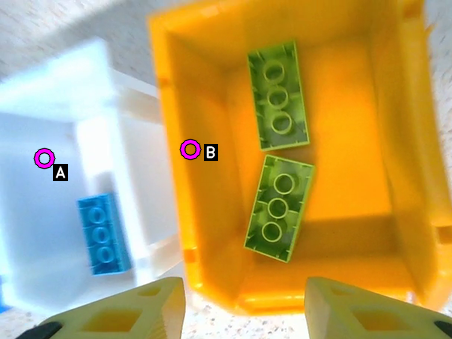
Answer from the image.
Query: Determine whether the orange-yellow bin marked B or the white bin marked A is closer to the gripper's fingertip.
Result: The orange-yellow bin.
